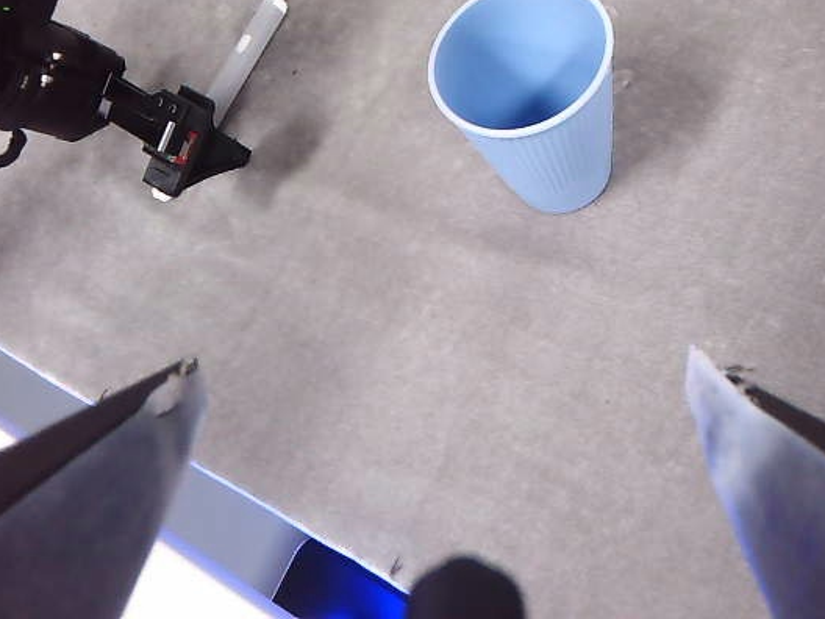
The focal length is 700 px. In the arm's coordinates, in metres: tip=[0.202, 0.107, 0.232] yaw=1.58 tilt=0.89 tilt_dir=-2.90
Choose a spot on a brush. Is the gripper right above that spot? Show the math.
Brush: at (253, 33)
Spot straight below the gripper: (583, 520)
Offset right in the picture ~ -0.204 m
Offset up in the picture ~ 0.326 m
Picture right, in the arm's axes = (cos(yaw), sin(yaw)) = (cos(1.58), sin(1.58)) = (-0.009, 1.000)
Picture up, in the arm's axes = (-sin(yaw), cos(yaw)) = (-1.000, -0.009)
Move = offset right * picture right + offset up * picture up = -0.204 * (-0.009, 1.000) + 0.326 * (-1.000, -0.009) = (-0.324, -0.207) m
Goal = tip + move = (0.202, 0.107) + (-0.324, -0.207) = (-0.122, -0.100) m
Distance to move = sqrt((-0.324)**2 + (-0.207)**2) = 0.384 m
Lined up (within 0.02 m)? 0.384 >= 0.02, so no
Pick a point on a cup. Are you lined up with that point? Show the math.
Cup: at (527, 88)
Spot straight below the gripper: (583, 520)
Offset right in the picture ~ -0.006 m
Offset up in the picture ~ 0.204 m
Picture right, in the arm's axes = (cos(yaw), sin(yaw)) = (cos(1.58), sin(1.58)) = (-0.009, 1.000)
Picture up, in the arm's axes = (-sin(yaw), cos(yaw)) = (-1.000, -0.009)
Move = offset right * picture right + offset up * picture up = -0.006 * (-0.009, 1.000) + 0.204 * (-1.000, -0.009) = (-0.204, -0.008) m
Goal = tip + move = (0.202, 0.107) + (-0.204, -0.008) = (-0.002, 0.099) m
Distance to move = sqrt((-0.204)**2 + (-0.008)**2) = 0.204 m
Lined up (within 0.02 m)? 0.204 >= 0.02, so no
